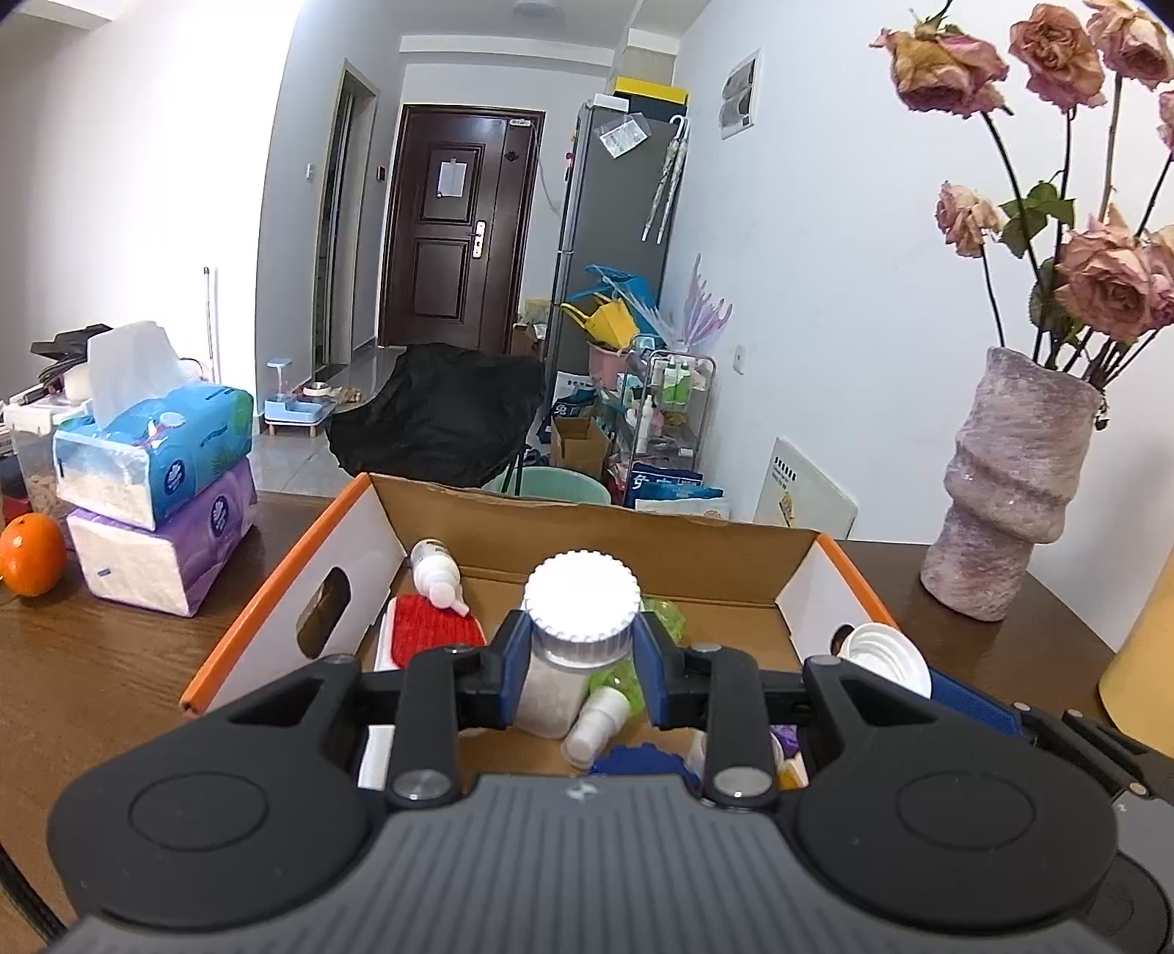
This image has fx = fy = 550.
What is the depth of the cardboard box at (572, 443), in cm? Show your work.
True size ~ 23.7 cm
Opposite edges: (553, 439), (607, 452)
Apparent size = sqrt((607 - 553)**2 + (452 - 439)**2) = 56 px
Distance = focal length * true size / apparent size = 550 * 23.7 / 56 = 232.8 cm
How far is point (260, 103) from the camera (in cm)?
171.5
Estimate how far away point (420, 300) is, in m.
4.279
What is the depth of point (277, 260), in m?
2.293
